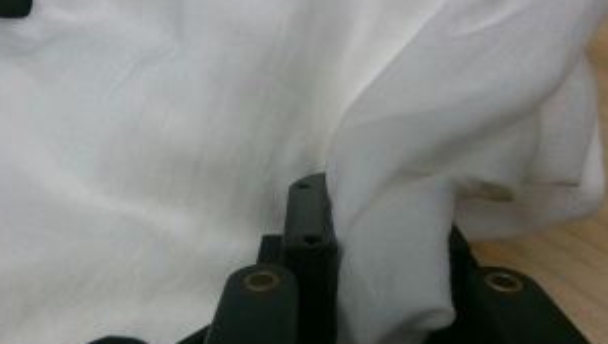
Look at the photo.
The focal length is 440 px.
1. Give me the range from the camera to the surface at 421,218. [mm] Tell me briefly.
The depth of the surface at 421,218 is 74mm.
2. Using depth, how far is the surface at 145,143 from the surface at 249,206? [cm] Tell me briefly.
Straight-line distance, the surface at 145,143 to the surface at 249,206: 3.5cm.
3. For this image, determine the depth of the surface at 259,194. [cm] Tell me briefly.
The estimated depth of the surface at 259,194 from the camera is 10.5cm.
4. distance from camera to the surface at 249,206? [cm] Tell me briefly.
The distance from the camera to the surface at 249,206 is 10.6cm.
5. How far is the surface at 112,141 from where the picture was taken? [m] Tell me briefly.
The depth of the surface at 112,141 is 0.123m.
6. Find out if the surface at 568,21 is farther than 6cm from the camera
yes
